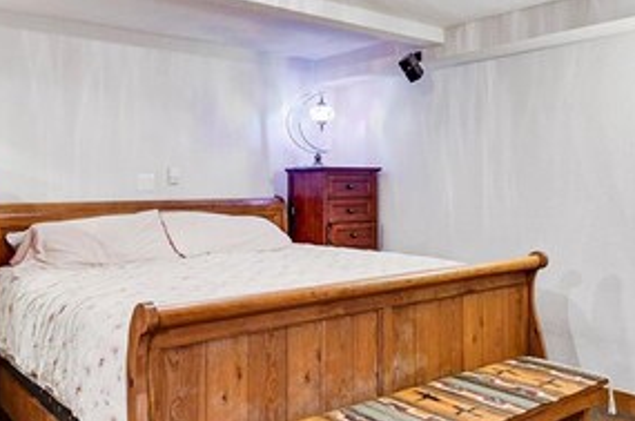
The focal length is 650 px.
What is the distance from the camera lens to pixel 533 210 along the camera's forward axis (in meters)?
3.81

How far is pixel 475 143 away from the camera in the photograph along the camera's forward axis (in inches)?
162

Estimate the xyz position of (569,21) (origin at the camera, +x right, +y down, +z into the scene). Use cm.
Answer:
(132, -99, 331)

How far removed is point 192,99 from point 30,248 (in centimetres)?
158

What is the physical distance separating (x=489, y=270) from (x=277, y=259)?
1.28 meters

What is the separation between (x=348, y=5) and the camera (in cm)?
353

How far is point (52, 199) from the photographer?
12.7 feet

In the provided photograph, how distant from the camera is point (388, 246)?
474 centimetres

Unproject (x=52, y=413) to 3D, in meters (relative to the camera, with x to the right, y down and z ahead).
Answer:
(-1.01, 0.77, 2.51)

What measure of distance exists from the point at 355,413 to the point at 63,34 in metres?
2.96

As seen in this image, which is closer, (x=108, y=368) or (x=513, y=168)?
(x=108, y=368)

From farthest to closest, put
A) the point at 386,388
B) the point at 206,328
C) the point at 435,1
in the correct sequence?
the point at 435,1 → the point at 386,388 → the point at 206,328

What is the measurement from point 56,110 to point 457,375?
2785mm

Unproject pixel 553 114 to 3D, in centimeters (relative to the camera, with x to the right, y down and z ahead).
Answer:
(137, -56, 369)

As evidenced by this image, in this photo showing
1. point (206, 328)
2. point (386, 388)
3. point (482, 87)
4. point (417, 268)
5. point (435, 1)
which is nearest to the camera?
point (206, 328)

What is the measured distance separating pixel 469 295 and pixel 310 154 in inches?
105

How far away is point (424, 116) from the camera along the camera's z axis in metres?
4.43

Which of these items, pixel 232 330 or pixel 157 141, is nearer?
pixel 232 330

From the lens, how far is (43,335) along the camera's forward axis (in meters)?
2.52

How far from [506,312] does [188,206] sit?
2.25 meters

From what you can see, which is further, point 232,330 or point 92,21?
point 92,21

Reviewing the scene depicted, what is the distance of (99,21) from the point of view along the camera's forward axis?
12.8 ft

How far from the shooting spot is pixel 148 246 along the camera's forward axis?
359 cm
